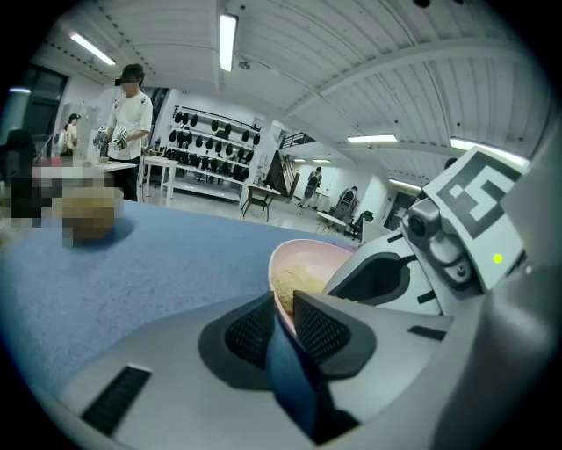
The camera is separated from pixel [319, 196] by 499.6 centimetres.
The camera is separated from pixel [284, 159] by 502.3 centimetres.
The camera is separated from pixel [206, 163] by 265.3 centimetres.
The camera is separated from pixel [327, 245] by 27.0 centimetres.
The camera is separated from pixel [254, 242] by 25.2 centimetres.
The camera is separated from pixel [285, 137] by 482.2 centimetres.
